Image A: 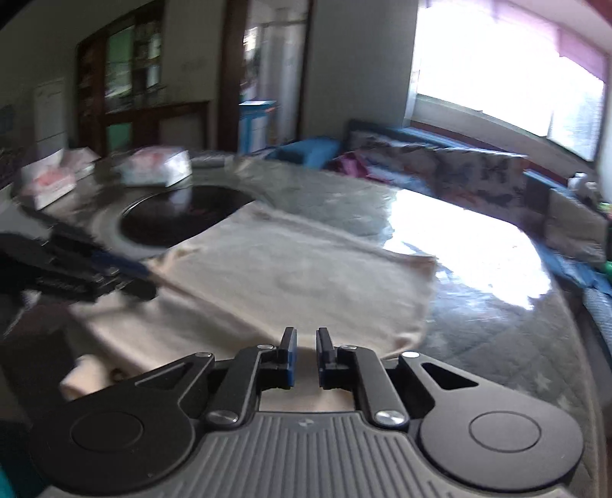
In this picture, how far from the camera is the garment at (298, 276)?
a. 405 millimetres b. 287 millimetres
b.
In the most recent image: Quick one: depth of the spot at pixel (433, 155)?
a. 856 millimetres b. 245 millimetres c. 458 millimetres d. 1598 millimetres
d.
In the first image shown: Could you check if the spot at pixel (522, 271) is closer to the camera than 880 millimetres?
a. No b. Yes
b.
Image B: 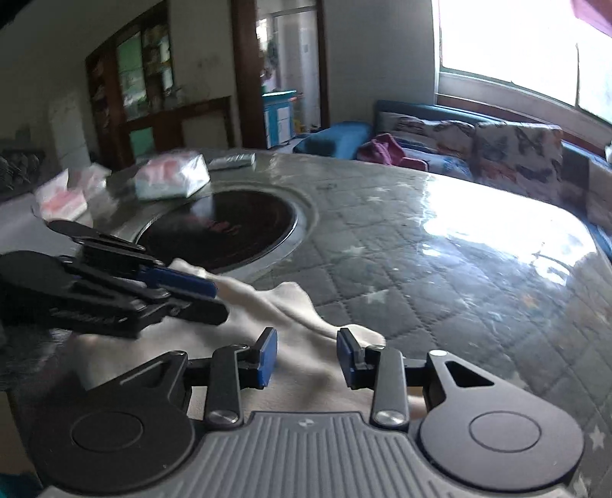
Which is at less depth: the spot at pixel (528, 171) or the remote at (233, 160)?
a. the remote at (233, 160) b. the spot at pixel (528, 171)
a.
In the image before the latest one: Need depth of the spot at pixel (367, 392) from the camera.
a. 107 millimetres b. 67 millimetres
b.
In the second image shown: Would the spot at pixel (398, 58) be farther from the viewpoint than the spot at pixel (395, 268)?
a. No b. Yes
b.
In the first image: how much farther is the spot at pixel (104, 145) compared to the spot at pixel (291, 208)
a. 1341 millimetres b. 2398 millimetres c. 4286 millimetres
b.
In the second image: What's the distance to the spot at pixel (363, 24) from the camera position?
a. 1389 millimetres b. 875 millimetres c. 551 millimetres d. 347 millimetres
a.
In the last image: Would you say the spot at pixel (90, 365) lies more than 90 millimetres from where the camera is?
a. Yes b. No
a.
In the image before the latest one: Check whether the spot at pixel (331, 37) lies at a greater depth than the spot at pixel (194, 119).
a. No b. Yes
a.
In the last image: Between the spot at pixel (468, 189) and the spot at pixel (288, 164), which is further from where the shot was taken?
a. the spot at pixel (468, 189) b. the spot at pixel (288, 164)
b.
